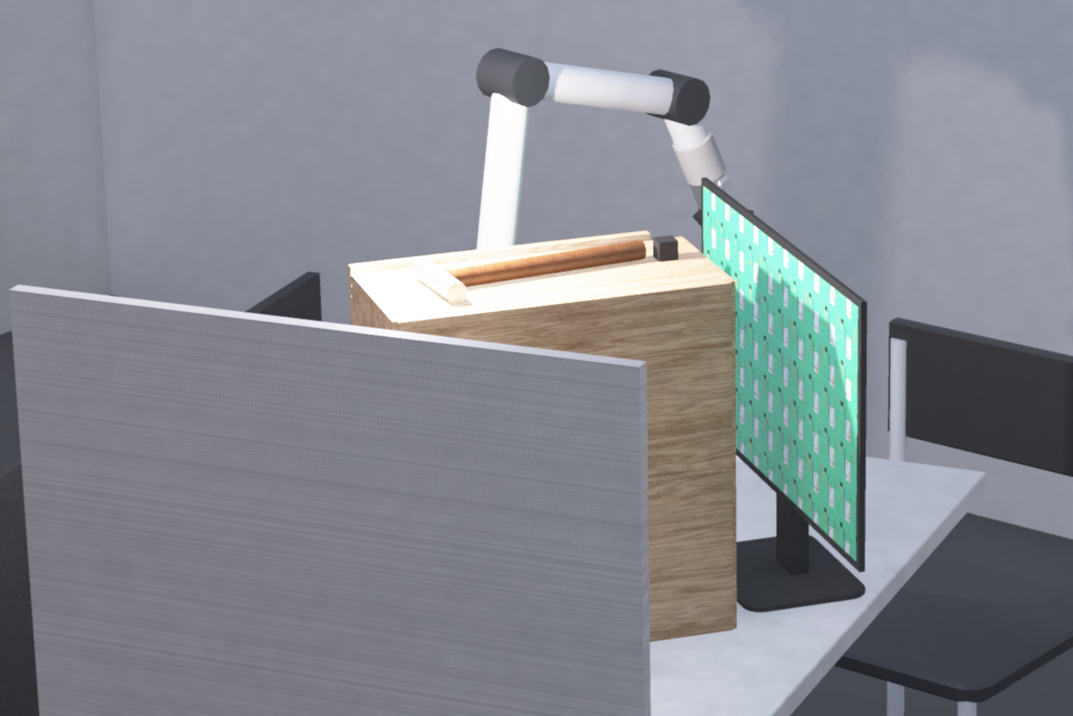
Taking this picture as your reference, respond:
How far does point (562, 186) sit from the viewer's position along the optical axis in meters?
7.923

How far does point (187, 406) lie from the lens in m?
4.184

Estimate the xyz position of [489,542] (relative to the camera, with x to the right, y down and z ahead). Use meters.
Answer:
(-0.051, 0.202, 4.079)

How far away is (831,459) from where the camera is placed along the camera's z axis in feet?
15.310

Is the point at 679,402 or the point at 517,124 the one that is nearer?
the point at 679,402

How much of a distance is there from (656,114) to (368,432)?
134.5cm

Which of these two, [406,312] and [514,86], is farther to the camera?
[514,86]

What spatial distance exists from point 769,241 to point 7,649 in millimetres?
1130

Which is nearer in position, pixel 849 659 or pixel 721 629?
pixel 721 629

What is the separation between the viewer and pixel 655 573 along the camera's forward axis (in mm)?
4692

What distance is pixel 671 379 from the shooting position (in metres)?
4.614

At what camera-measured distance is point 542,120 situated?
25.942 feet

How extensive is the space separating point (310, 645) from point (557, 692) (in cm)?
30.4

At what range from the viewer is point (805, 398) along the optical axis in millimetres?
4731

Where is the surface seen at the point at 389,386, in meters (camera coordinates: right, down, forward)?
(-0.160, 0.032, 4.069)

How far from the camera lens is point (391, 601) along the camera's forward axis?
13.633 ft

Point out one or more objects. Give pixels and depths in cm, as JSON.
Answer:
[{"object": "block", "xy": [666, 248], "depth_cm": 468.0}]

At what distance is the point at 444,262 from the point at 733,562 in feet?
1.745
